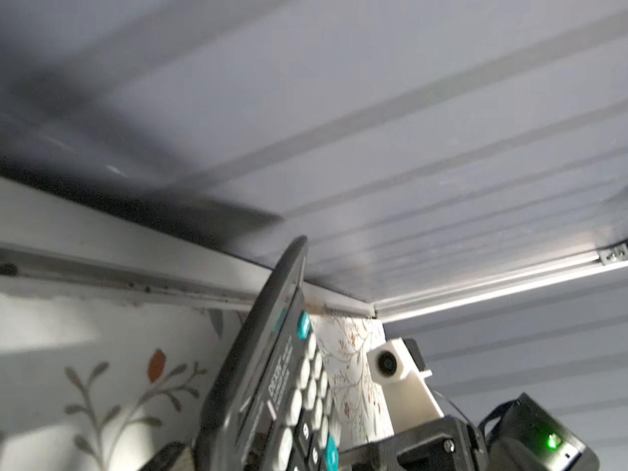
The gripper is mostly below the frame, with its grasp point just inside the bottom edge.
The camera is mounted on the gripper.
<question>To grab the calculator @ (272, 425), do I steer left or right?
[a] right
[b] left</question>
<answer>b</answer>
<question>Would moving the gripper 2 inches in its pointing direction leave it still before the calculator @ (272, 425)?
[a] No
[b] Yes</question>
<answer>a</answer>
